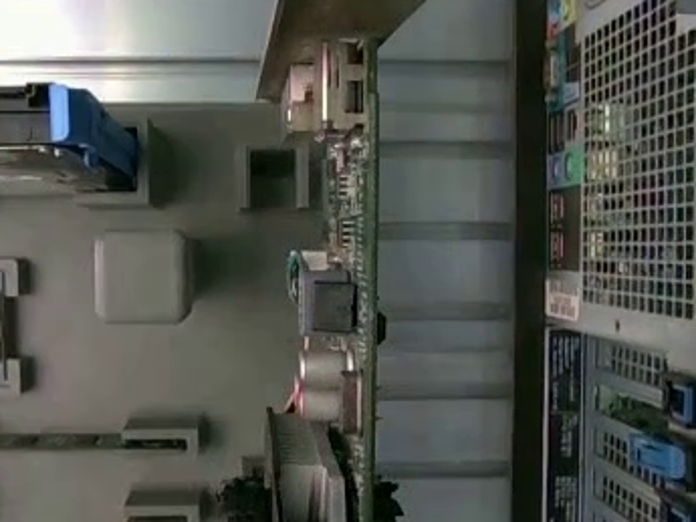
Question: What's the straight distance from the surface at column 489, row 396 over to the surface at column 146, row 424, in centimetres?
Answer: roughly 16.9 centimetres

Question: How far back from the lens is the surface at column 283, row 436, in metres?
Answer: roughly 0.145 metres

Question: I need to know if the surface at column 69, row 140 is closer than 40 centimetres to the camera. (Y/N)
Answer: Y

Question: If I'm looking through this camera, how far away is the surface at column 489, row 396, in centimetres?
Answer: roughly 40.3 centimetres

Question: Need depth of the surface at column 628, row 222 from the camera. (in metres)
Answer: roughly 0.310 metres

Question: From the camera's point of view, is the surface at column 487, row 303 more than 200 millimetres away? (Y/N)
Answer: Y

